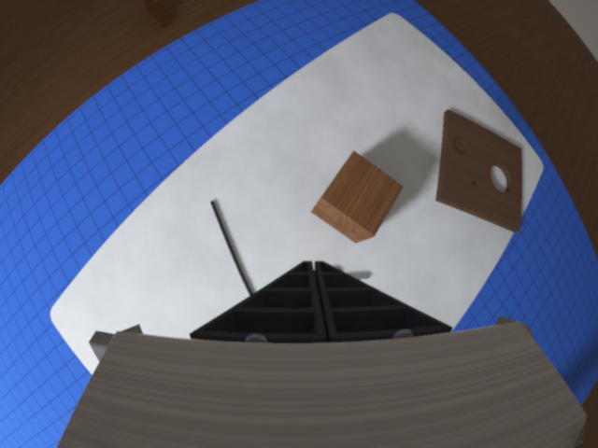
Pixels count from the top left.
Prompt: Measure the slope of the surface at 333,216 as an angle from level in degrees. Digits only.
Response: 90

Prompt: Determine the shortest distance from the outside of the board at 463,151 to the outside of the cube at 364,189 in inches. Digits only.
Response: 3

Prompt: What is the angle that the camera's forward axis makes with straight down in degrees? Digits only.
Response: 11

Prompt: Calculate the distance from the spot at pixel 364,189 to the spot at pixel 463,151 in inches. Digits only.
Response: 8

